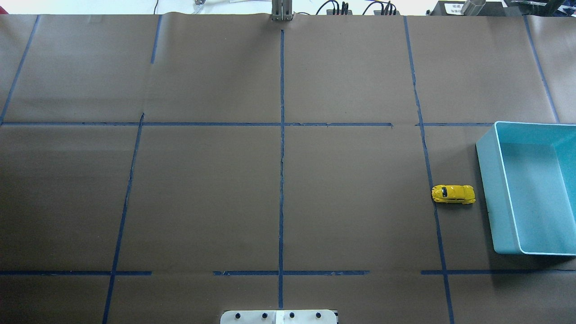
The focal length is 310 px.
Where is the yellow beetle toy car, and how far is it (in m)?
(448, 194), 0.791 m
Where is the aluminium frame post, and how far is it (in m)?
(282, 10), 0.990 m
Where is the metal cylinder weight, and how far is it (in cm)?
(470, 7), 108.0 cm
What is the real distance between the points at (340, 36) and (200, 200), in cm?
67.6
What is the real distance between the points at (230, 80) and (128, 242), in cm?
52.5
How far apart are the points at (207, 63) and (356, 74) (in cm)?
46.1
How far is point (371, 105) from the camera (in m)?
0.928
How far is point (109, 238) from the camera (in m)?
0.785
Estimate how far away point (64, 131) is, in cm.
88.7
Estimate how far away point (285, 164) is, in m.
0.856
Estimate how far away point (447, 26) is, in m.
1.027
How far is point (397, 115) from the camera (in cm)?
91.1
